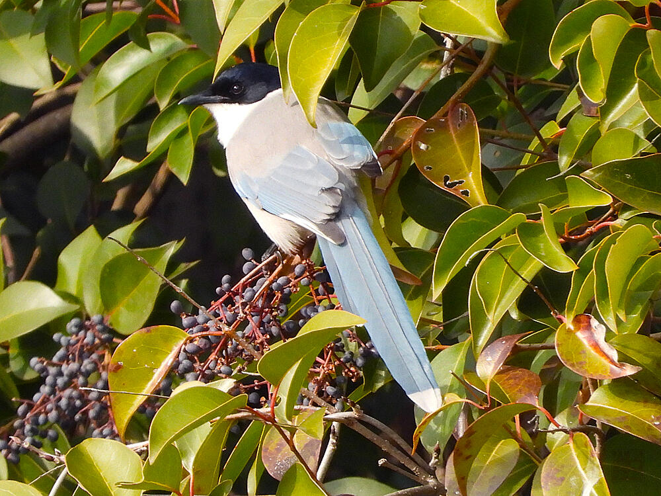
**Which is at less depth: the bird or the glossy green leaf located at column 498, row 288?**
the glossy green leaf

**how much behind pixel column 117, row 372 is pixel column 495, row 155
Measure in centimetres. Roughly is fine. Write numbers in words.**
twenty-six centimetres

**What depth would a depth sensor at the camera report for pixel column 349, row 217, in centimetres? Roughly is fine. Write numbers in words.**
one hundred centimetres

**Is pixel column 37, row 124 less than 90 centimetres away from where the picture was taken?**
no

